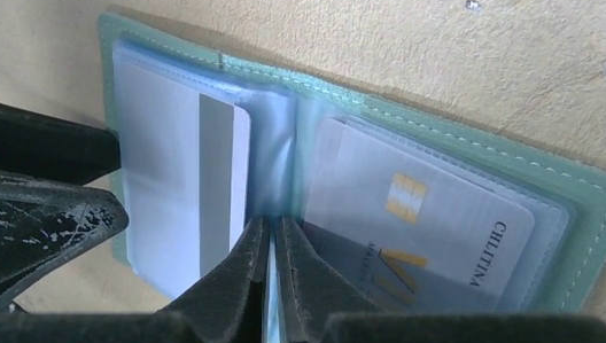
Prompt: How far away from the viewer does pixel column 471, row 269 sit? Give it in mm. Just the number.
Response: 117

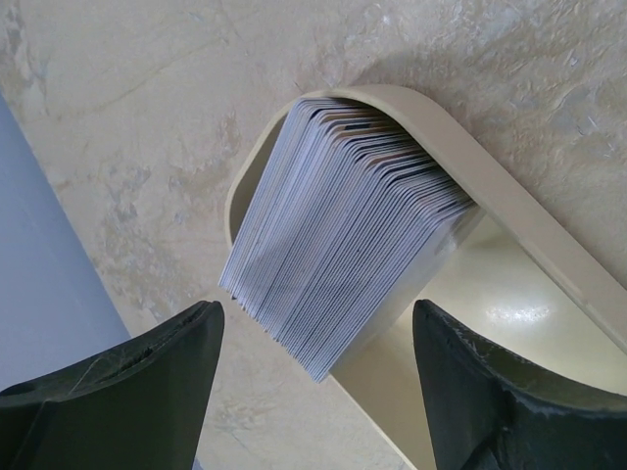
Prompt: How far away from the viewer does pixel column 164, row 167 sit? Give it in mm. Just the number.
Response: 254

